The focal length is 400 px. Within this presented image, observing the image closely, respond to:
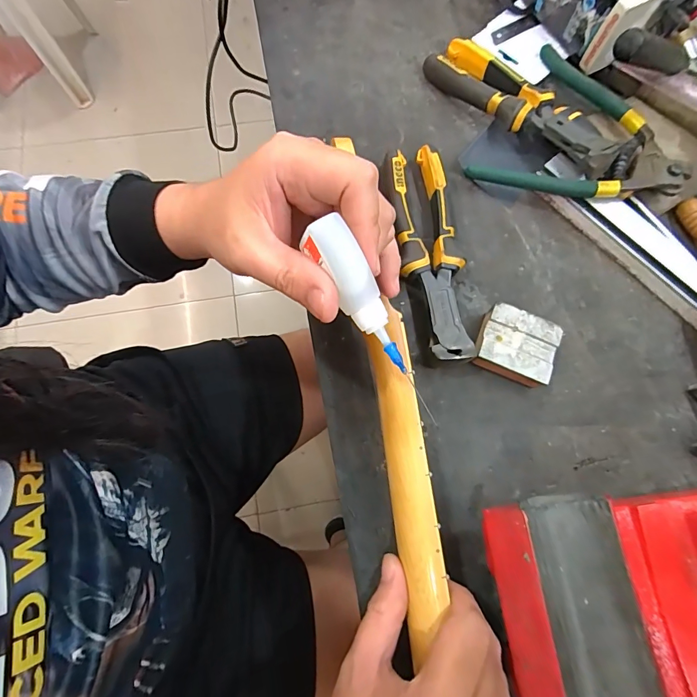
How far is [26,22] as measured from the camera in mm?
1137

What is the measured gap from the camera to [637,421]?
33.2cm

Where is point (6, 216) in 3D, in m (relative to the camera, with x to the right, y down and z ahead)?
(-0.258, -0.099, 0.299)

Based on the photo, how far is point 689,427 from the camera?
33.3 centimetres

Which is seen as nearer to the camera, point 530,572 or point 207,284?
point 530,572

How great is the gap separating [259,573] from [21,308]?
380 millimetres

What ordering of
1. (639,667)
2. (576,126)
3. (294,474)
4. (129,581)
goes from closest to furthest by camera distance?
(639,667)
(129,581)
(576,126)
(294,474)

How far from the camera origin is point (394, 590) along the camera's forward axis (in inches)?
9.75

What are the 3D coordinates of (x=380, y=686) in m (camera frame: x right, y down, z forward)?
(0.018, 0.186, 0.219)

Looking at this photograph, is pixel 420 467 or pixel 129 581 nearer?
pixel 420 467

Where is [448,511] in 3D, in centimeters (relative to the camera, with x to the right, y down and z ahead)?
(7.9, 12.7, 31.1)

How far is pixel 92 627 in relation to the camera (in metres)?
0.271

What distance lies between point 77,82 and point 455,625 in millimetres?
1745

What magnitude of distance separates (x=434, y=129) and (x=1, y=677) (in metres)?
0.514

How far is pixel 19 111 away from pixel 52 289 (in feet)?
4.960

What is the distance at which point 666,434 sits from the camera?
0.330m

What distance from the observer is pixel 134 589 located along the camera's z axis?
31.8cm

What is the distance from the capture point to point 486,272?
0.365 meters

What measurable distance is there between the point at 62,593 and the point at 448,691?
0.841ft

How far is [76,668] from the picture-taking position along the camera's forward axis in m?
0.263

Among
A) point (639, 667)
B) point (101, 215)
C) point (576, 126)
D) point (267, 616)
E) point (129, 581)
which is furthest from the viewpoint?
point (267, 616)

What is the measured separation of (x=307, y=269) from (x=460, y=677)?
221 mm

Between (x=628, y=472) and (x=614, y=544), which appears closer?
(x=614, y=544)
